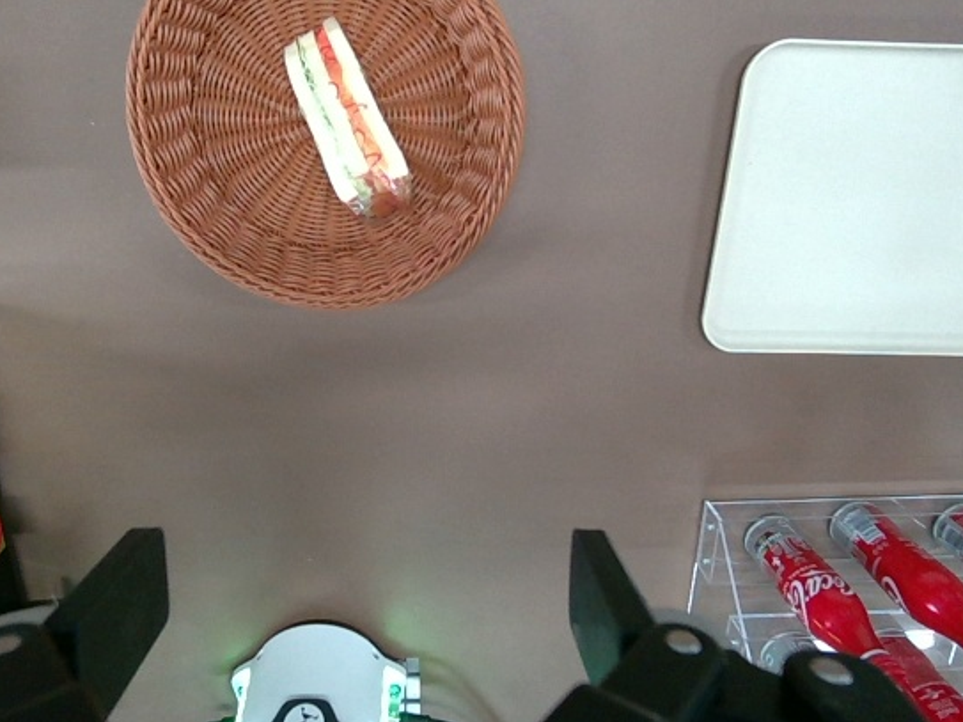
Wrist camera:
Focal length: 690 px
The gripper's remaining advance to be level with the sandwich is 33.6 centimeters.
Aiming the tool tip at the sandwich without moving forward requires 3.7 centimeters left and 13.6 centimeters up.
